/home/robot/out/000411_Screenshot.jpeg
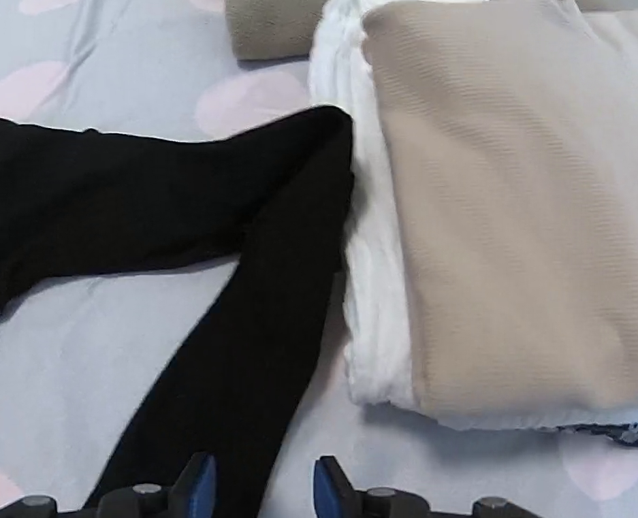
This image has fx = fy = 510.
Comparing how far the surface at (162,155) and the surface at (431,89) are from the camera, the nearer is the surface at (431,89).
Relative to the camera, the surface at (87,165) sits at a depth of 25.9 cm.
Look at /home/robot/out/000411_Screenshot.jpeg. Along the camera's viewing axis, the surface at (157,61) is 32.4 cm out.
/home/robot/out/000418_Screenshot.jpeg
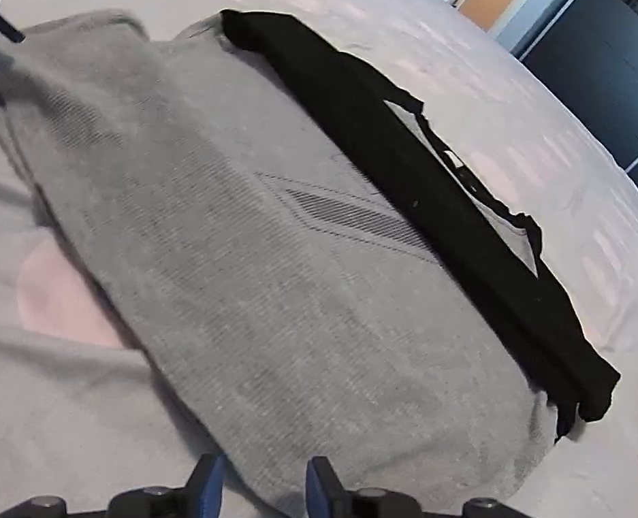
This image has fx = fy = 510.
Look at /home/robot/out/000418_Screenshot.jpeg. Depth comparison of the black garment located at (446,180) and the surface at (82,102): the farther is the black garment located at (446,180).
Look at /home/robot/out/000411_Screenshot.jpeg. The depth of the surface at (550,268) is 15.8 cm.
